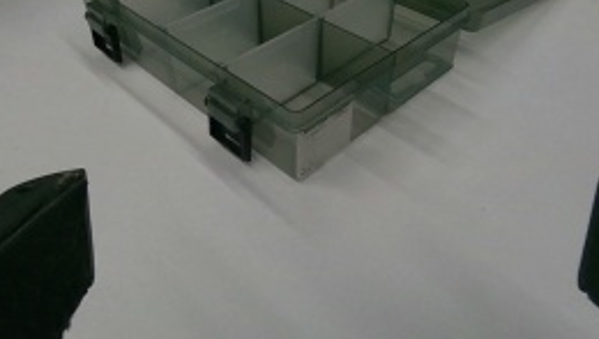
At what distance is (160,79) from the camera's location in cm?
28.4

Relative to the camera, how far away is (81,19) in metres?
0.341

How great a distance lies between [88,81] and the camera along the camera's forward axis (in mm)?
288

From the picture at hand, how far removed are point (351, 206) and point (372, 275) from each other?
35mm

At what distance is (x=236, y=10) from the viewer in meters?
0.273

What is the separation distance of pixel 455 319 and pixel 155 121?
0.565 feet

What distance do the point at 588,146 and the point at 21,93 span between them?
30.1cm

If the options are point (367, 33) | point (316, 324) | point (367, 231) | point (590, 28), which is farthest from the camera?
point (590, 28)

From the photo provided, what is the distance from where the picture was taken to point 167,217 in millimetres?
216

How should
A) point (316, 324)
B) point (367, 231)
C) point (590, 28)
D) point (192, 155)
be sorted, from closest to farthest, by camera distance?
point (316, 324) < point (367, 231) < point (192, 155) < point (590, 28)

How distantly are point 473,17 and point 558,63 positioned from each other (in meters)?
0.063

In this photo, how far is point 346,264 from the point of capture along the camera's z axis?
0.198 m

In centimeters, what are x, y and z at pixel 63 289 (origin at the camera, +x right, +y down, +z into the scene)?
(-3.7, 1.9, 7.9)

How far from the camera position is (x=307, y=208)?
0.218 metres

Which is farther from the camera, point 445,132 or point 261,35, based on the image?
point 261,35

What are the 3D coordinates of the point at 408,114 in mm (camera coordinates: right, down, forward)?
(56, -29, 260)

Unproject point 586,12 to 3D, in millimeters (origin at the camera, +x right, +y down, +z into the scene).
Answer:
(185, -102, 324)

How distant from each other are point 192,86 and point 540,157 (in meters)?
0.171

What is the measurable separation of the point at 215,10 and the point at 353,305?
16.8 centimetres

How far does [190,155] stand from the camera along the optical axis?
0.243 meters

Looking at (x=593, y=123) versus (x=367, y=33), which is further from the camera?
(x=367, y=33)

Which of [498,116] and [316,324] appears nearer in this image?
[316,324]

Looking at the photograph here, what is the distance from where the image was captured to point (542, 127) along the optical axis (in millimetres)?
250
